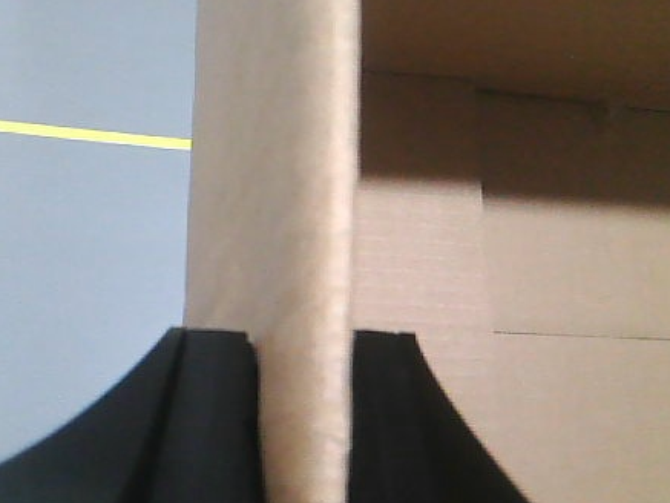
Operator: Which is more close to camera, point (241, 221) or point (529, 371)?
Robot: Point (241, 221).
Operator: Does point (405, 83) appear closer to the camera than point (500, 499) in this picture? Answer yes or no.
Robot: No.
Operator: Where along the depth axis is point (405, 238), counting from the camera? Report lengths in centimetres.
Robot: 33.9 centimetres.
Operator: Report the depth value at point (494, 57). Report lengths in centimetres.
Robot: 33.3 centimetres.
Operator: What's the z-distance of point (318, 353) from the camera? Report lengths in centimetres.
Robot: 9.3 centimetres.
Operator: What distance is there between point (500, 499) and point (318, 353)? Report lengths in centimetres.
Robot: 2.6 centimetres.
